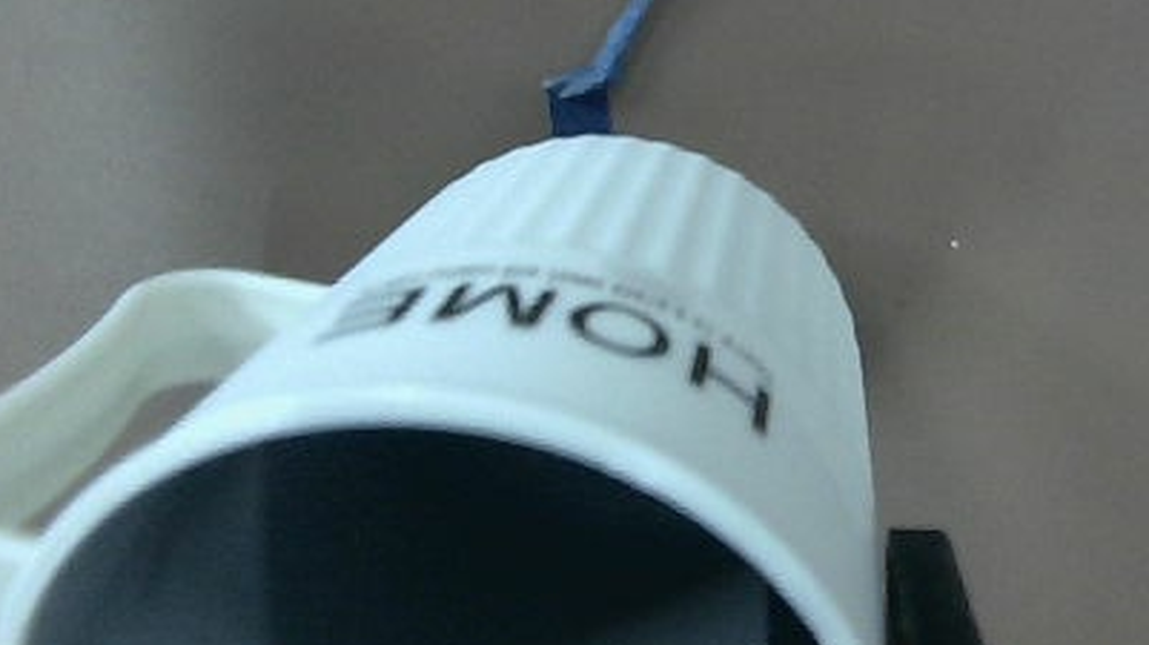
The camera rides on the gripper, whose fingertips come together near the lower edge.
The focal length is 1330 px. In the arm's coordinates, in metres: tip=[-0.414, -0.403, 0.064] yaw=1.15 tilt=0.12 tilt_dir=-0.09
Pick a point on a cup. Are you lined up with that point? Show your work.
Cup: at (500, 477)
Going straight down, the gripper lands at: (809, 389)
Error right in the picture ~ -0.050 m
Error up in the picture ~ -0.005 m
Picture right, in the arm's axes = (cos(yaw), sin(yaw)) = (cos(1.15), sin(1.15)) = (0.408, 0.913)
Picture up, in the arm's axes = (-sin(yaw), cos(yaw)) = (-0.913, 0.408)
Move = error right * picture right + error up * picture up = -0.050 * (0.408, 0.913) + (-0.005) * (-0.913, 0.408) = (-0.016, -0.048) m
New position = tip + move = (-0.414, -0.403) + (-0.016, -0.048) = (-0.430, -0.451) m
Length of the move = sqrt((-0.016)**2 + (-0.048)**2) = 0.051 m
Lined up (within 0.02 m)? 0.051 >= 0.02, so no
